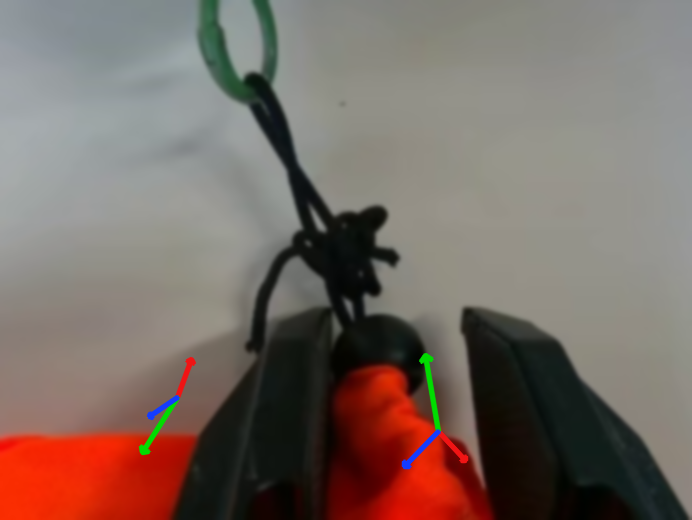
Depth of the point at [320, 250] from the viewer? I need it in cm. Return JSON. {"estimate_cm": 11.3}
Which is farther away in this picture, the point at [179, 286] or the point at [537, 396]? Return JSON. {"estimate": "point at [179, 286]"}
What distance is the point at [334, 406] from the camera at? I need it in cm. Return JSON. {"estimate_cm": 9.1}
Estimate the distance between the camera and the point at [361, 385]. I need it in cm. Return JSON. {"estimate_cm": 9.0}
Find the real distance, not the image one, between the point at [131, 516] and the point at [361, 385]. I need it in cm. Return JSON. {"estimate_cm": 3.9}
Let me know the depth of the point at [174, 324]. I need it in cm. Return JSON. {"estimate_cm": 10.4}
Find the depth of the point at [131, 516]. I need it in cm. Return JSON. {"estimate_cm": 7.7}
